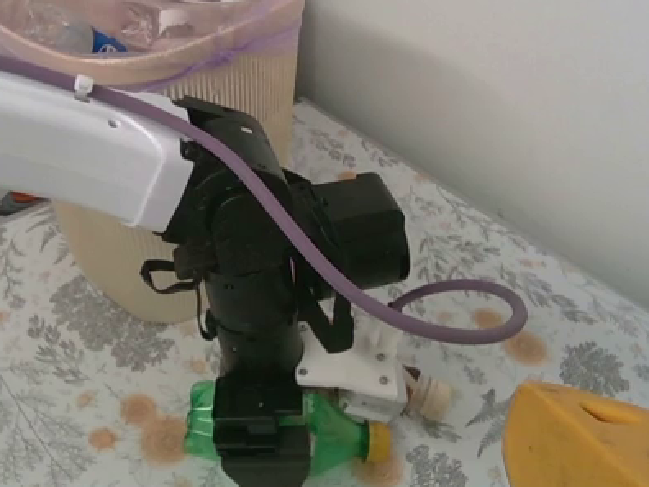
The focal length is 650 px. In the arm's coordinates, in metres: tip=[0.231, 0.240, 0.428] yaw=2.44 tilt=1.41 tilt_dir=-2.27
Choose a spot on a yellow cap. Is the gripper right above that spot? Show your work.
Yellow cap: pixel (379, 438)
Spot straight below the gripper: below the image
Error right in the image ~ 0.095 m
Error up in the image ~ 0.223 m
Image right, in the arm's axes = (cos(yaw), sin(yaw)) = (cos(2.44), sin(2.44)) = (-0.764, 0.645)
Image up, in the arm's axes = (-sin(yaw), cos(yaw)) = (-0.645, -0.764)
Move = error right * image right + error up * image up = 0.095 * (-0.764, 0.645) + 0.223 * (-0.645, -0.764) = (-0.216, -0.109) m
Goal = tip + move = (0.231, 0.240) + (-0.216, -0.109) = (0.015, 0.131) m
Length of the move = sqrt((-0.216)**2 + (-0.109)**2) = 0.242 m
Lined up (within 0.02 m)? 0.242 >= 0.02, so no
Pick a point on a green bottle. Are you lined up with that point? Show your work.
Green bottle: pixel (343, 438)
Spot straight below the gripper: below the image
Error right in the image ~ 0.067 m
Error up in the image ~ 0.217 m
Image right, in the arm's axes = (cos(yaw), sin(yaw)) = (cos(2.44), sin(2.44)) = (-0.764, 0.645)
Image up, in the arm's axes = (-sin(yaw), cos(yaw)) = (-0.645, -0.764)
Move = error right * image right + error up * image up = 0.067 * (-0.764, 0.645) + 0.217 * (-0.645, -0.764) = (-0.191, -0.123) m
Goal = tip + move = (0.231, 0.240) + (-0.191, -0.123) = (0.040, 0.117) m
Length of the move = sqrt((-0.191)**2 + (-0.123)**2) = 0.227 m
Lined up (within 0.02 m)? 0.227 >= 0.02, so no
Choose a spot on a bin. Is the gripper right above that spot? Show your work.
Bin: pixel (241, 64)
Spot straight below the gripper: below the image
Error right in the image ~ -0.002 m
Error up in the image ~ 0.399 m
Image right, in the arm's axes = (cos(yaw), sin(yaw)) = (cos(2.44), sin(2.44)) = (-0.764, 0.645)
Image up, in the arm's axes = (-sin(yaw), cos(yaw)) = (-0.645, -0.764)
Move = error right * image right + error up * image up = -0.002 * (-0.764, 0.645) + 0.399 * (-0.645, -0.764) = (-0.256, -0.306) m
Goal = tip + move = (0.231, 0.240) + (-0.256, -0.306) = (-0.025, -0.066) m
Length of the move = sqrt((-0.256)**2 + (-0.306)**2) = 0.399 m
Lined up (within 0.02 m)? 0.399 >= 0.02, so no
